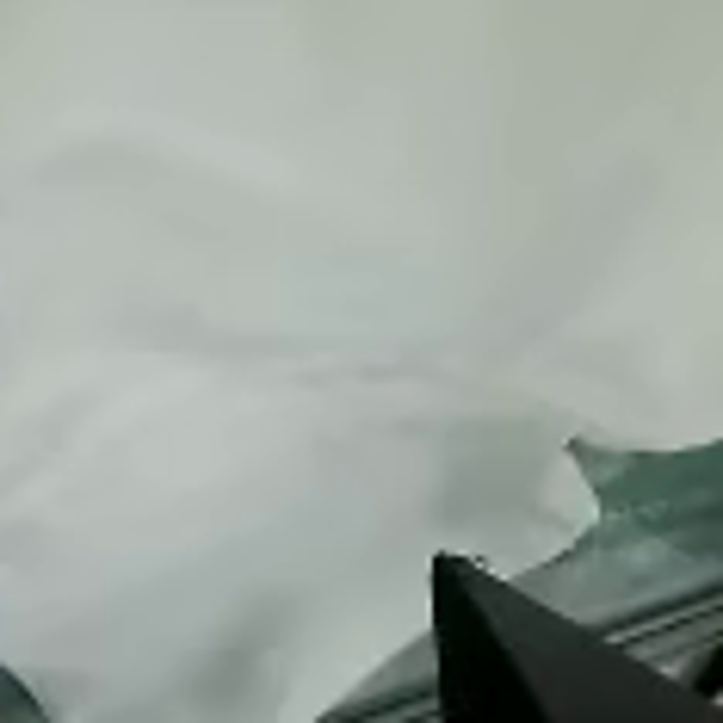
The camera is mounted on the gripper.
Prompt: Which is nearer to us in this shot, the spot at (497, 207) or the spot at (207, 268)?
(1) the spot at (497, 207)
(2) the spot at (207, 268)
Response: (2) the spot at (207, 268)

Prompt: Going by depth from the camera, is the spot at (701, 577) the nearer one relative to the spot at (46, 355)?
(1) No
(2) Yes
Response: (1) No

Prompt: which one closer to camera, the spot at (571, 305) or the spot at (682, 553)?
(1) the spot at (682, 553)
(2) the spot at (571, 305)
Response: (2) the spot at (571, 305)

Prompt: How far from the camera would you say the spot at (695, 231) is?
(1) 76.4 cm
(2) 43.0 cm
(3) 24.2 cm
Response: (2) 43.0 cm

